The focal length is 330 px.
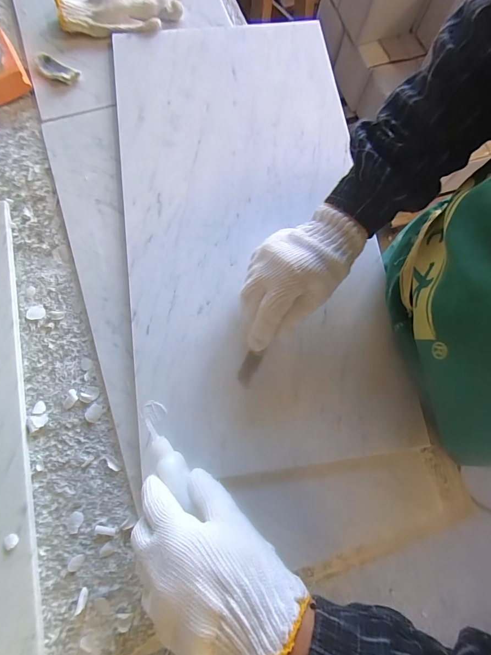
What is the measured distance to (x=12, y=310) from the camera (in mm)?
368

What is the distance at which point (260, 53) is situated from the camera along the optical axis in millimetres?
472

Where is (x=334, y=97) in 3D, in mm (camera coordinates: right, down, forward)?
(118, -309, 458)

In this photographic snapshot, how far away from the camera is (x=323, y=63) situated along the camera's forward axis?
0.47m

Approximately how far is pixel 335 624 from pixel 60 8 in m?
0.74

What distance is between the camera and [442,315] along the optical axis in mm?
251

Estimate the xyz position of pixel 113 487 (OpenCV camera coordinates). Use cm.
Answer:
(-14.0, 17.0, 33.6)

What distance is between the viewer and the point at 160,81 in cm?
45.1

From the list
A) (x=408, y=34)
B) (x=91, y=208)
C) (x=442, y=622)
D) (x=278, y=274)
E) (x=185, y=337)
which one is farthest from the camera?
(x=408, y=34)

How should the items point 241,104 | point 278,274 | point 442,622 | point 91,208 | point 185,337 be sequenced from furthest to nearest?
point 442,622
point 241,104
point 91,208
point 185,337
point 278,274

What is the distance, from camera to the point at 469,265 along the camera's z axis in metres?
0.23

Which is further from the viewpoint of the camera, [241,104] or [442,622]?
[442,622]

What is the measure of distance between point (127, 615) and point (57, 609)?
0.07 m

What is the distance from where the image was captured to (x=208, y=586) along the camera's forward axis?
8.17 inches

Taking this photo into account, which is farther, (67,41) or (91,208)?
(67,41)

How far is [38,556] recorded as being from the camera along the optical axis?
31.3 cm

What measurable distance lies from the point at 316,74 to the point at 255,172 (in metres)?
0.17

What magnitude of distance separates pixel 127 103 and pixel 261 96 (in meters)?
0.18

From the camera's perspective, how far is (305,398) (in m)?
0.36

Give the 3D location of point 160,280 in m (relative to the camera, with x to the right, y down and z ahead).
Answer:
(-0.100, -0.054, 0.380)

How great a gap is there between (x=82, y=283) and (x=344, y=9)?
54.68 inches

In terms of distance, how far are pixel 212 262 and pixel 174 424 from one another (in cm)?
19.0

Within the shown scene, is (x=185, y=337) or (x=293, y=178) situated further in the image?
(x=293, y=178)
